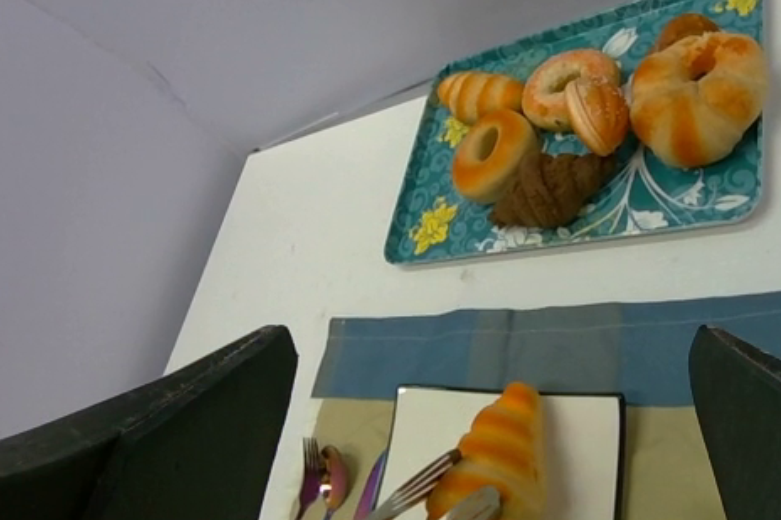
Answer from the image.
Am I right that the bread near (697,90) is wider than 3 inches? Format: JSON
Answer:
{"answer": true}
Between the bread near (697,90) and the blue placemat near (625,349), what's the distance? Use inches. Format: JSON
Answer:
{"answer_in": 7.9}
